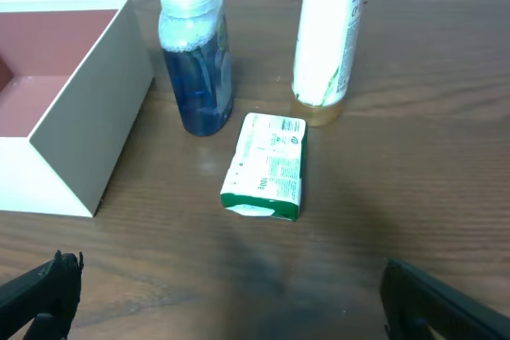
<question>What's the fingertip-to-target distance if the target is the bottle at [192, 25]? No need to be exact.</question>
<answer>18 centimetres</answer>
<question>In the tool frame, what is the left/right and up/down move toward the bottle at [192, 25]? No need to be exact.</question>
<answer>left by 3 centimetres / up by 7 centimetres</answer>
